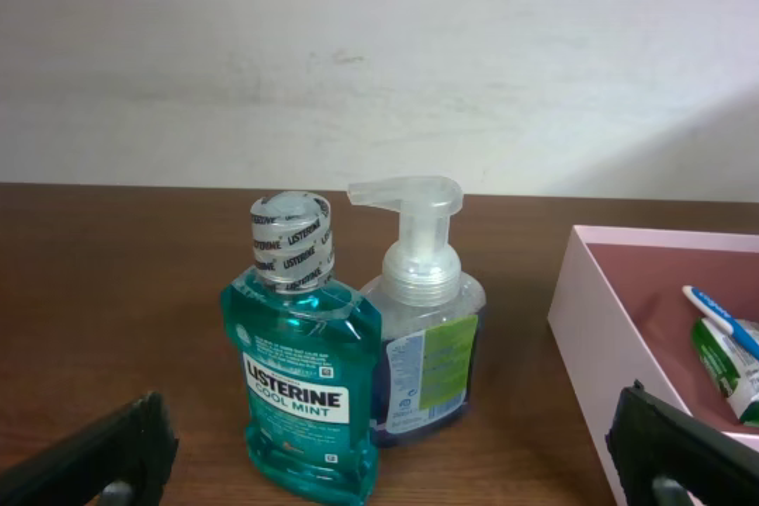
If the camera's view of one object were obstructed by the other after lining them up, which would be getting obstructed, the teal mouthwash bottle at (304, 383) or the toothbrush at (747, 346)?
The toothbrush.
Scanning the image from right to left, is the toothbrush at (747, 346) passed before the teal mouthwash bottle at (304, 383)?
Yes.
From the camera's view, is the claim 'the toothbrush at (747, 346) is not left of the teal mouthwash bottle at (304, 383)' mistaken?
No.
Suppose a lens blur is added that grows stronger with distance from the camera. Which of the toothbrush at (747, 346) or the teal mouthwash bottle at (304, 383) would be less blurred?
The teal mouthwash bottle.
